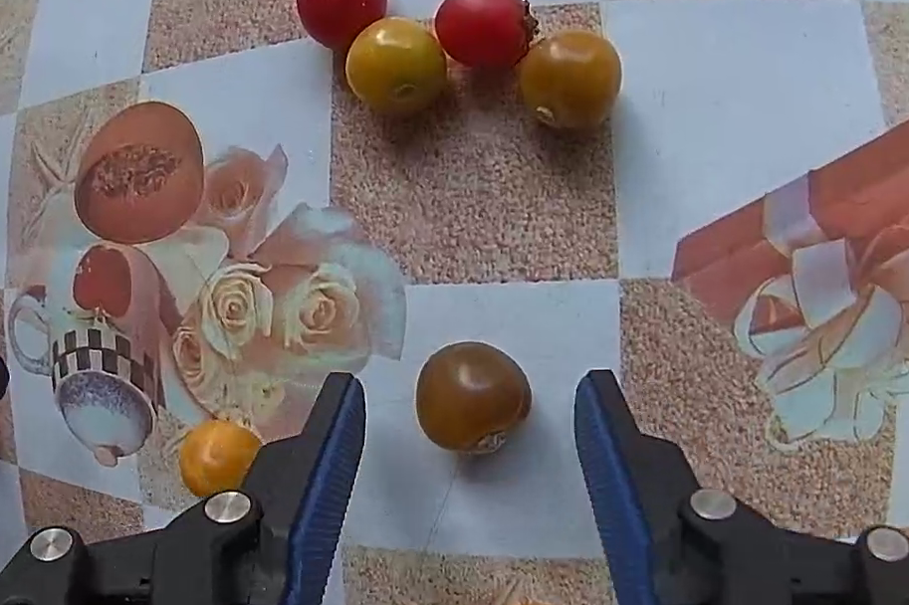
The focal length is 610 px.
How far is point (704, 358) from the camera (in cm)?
12.1
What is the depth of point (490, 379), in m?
0.114
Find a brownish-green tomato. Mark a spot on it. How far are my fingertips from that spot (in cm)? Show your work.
Where the fingertips would meet: pixel (471, 405), depth ~ 12.9 cm
Brownish-green tomato: pixel (473, 394), depth ~ 11.3 cm
Ahead = object depth - fingertip depth = 11.3 - 12.9 = -1.6 cm
Right of the fingertips ~ 0.0 cm
Down from the fingertips ~ -0.7 cm
Straight-line distance = sqrt(ahead**2 + right**2 + down**2) = sqrt((-1.6)**2 + 0.0**2 + (-0.7)**2) = 1.7 cm
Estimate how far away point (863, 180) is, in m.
0.116
